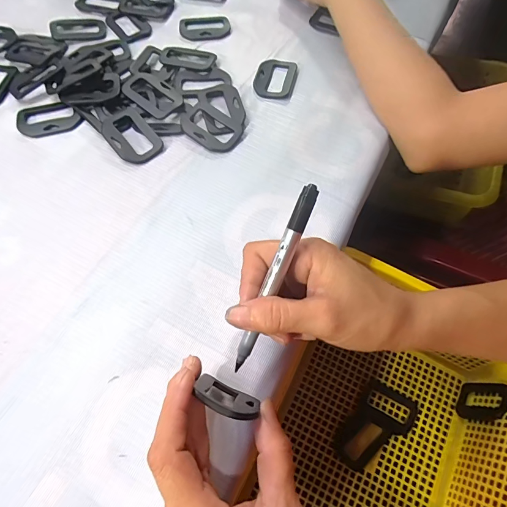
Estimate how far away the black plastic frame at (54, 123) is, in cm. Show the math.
Edges: (16, 128), (79, 115)
True size ~ 6.5 cm
Size in the image = sqrt((79 - 16)**2 + (128 - 115)**2) = 64 px
Focal length ~ 350 px
Distance from the camera = focal length * true size / size in the image = 350 * 6.5 / 64 = 35.5 cm
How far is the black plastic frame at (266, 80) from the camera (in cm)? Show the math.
Edges: (253, 79), (296, 79)
True size ~ 4.8 cm
Size in the image = 296 - 253 = 43 px
Distance from the camera = focal length * true size / size in the image = 350 * 4.8 / 43 = 39.1 cm
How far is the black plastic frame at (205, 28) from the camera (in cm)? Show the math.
Edges: (179, 30), (230, 27)
True size ~ 6.3 cm
Size in the image = sqrt((230 - 179)**2 + (30 - 27)**2) = 51 px
Distance from the camera = focal length * true size / size in the image = 350 * 6.3 / 51 = 43.2 cm
